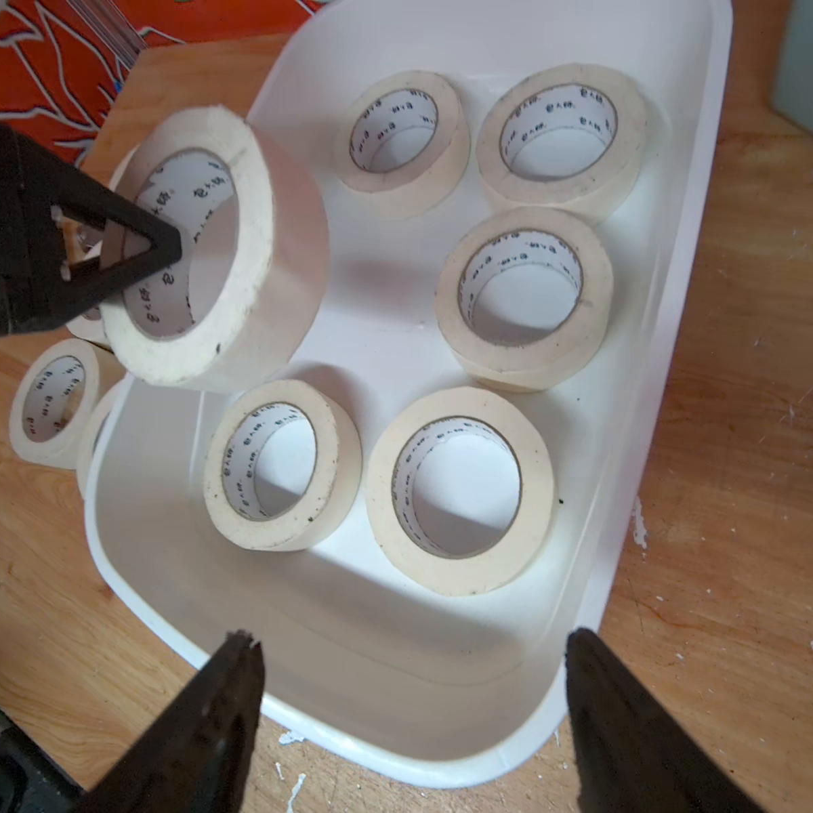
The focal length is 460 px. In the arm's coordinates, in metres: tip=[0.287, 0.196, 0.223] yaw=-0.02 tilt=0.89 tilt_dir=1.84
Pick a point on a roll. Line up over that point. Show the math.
Roll: at (279, 232)
Spot straight below the gripper: (522, 614)
Gap right in the image: about -0.069 m
Gap up in the image: about 0.143 m
Image right, in the arm's axes = (cos(yaw), sin(yaw)) = (cos(-0.02), sin(-0.02)) = (1.000, -0.020)
Image up, in the arm's axes = (-sin(yaw), cos(yaw)) = (0.020, 1.000)
Move = gap right * image right + gap up * image up = -0.069 * (1.000, -0.020) + 0.143 * (0.020, 1.000) = (-0.066, 0.144) m
Target = tip + move = (0.287, 0.196) + (-0.066, 0.144) = (0.221, 0.340) m
Distance to move = sqrt((-0.066)^2 + 0.144^2) = 0.158 m
Lined up already (within 0.02 m)? 0.158 >= 0.02, so no
